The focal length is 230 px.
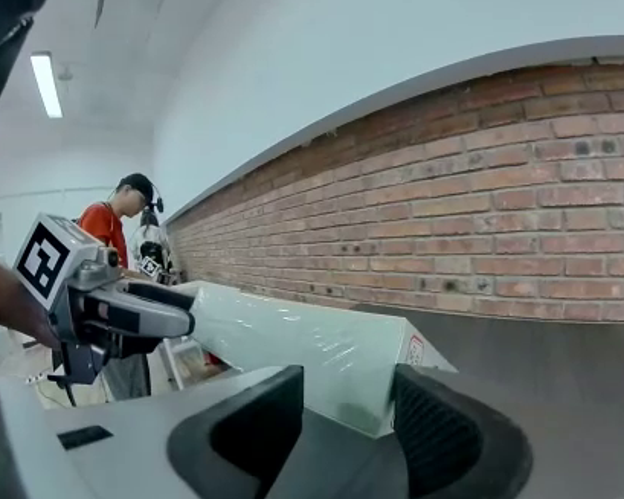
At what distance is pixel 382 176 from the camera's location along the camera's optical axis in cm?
73.7

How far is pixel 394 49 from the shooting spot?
1.637ft

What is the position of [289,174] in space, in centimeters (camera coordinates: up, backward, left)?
(35.9, -109.1, 11.5)

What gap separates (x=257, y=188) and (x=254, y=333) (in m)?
1.264

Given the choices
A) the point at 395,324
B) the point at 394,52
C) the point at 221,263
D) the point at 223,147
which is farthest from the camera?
the point at 221,263

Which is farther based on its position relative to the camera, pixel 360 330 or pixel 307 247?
pixel 307 247

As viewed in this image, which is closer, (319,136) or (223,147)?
(319,136)

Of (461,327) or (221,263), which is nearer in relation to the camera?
(461,327)

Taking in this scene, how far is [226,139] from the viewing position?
1.274 m

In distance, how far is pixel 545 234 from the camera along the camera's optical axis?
402 mm

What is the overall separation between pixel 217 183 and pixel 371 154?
3.530 feet

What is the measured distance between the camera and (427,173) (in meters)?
0.619

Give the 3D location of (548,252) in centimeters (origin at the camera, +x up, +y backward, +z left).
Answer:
(-0.7, -39.9, -58.7)

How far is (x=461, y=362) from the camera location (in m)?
0.384

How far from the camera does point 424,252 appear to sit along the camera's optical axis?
65.8cm

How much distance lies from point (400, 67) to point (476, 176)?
1.203ft

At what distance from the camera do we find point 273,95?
908mm

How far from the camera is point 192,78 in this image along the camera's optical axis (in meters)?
1.778

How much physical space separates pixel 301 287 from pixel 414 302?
574 millimetres

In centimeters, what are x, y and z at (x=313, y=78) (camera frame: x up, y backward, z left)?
(61.9, -73.1, 1.2)

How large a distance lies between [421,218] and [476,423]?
689 mm

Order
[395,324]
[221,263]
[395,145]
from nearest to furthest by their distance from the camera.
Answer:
[395,324], [395,145], [221,263]

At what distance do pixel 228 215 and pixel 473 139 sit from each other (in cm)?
154.9
